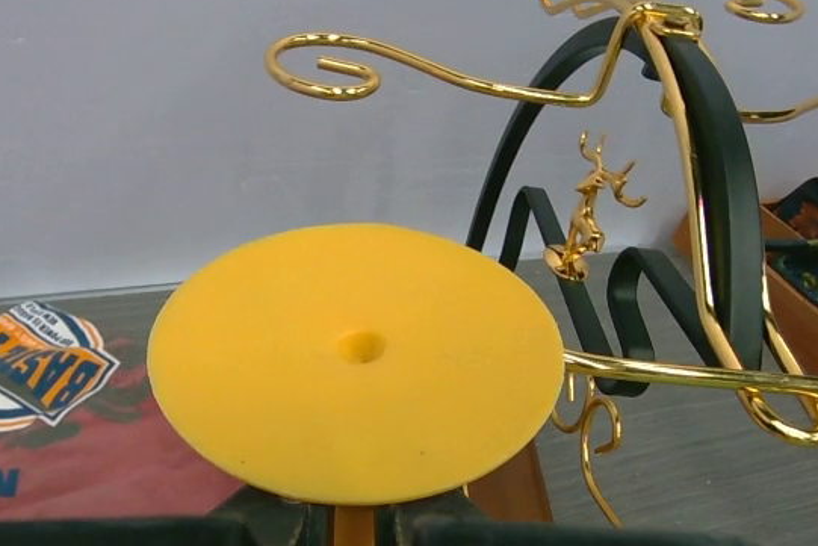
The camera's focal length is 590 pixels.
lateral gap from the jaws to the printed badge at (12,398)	left 0.229 m
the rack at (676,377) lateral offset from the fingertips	right 0.082 m
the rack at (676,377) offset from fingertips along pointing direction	0.008 m
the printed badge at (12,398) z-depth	0.390 m
